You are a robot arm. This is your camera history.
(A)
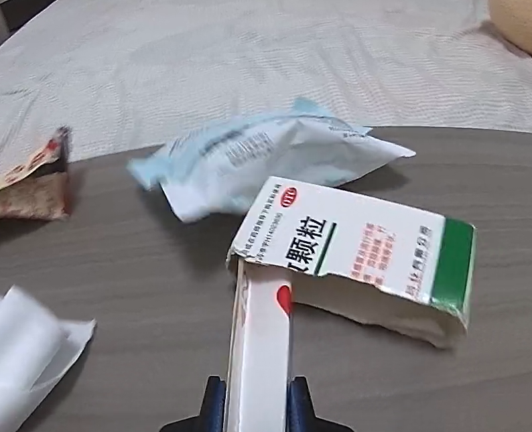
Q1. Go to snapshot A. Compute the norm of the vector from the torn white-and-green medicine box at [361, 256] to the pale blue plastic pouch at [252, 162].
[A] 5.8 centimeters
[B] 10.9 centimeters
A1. [A] 5.8 centimeters

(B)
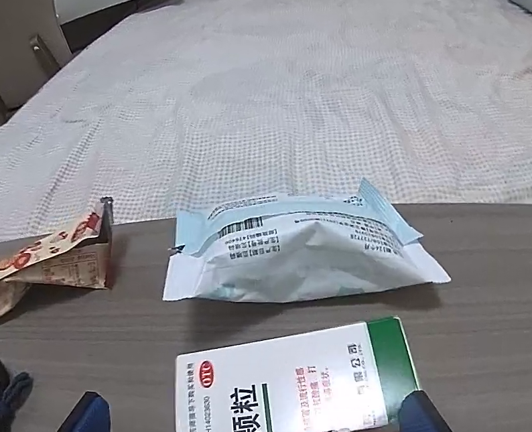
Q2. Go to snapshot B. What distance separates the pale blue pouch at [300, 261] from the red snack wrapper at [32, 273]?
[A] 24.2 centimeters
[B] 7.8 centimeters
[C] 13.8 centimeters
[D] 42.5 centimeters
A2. [C] 13.8 centimeters

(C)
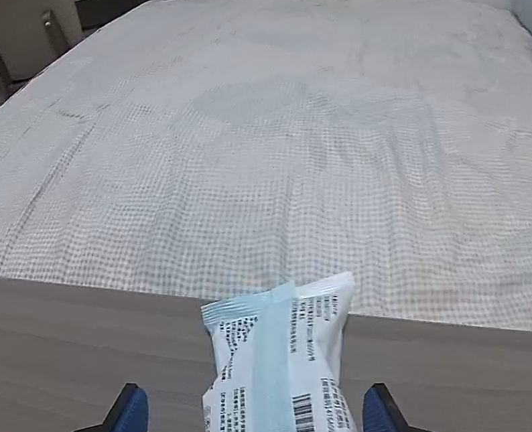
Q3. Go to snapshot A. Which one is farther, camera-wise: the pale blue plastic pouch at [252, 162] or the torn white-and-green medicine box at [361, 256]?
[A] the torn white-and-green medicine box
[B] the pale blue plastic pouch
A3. [B] the pale blue plastic pouch

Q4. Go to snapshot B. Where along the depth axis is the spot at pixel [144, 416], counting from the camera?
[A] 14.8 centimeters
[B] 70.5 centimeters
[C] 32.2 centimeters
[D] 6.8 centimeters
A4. [A] 14.8 centimeters

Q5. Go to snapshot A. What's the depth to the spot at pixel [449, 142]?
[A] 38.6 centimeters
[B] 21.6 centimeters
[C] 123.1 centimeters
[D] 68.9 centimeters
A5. [B] 21.6 centimeters

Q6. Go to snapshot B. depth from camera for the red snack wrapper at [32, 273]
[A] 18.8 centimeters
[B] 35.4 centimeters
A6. [A] 18.8 centimeters

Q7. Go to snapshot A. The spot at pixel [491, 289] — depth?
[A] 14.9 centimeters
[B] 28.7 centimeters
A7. [A] 14.9 centimeters

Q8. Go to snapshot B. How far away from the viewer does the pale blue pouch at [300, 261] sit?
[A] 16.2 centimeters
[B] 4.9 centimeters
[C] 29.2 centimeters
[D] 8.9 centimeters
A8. [A] 16.2 centimeters

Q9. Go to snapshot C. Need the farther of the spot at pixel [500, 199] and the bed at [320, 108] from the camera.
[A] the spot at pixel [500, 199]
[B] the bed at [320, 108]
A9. [B] the bed at [320, 108]

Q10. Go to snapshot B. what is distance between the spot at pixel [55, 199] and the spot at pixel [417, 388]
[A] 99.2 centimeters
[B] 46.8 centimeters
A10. [B] 46.8 centimeters

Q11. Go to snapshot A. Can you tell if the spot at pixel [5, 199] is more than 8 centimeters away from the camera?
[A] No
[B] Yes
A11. [B] Yes

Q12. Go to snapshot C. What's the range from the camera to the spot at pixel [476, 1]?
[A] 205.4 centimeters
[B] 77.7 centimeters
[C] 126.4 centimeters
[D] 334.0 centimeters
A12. [C] 126.4 centimeters

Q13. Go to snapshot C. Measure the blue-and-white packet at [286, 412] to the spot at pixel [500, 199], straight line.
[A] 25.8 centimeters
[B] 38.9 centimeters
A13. [B] 38.9 centimeters

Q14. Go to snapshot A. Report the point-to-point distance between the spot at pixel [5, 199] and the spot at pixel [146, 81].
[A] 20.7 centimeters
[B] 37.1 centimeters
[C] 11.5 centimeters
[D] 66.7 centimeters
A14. [B] 37.1 centimeters

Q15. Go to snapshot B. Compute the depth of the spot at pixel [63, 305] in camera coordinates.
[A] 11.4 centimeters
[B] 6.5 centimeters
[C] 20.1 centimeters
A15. [C] 20.1 centimeters

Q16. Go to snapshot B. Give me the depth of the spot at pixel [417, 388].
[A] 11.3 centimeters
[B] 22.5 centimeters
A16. [A] 11.3 centimeters

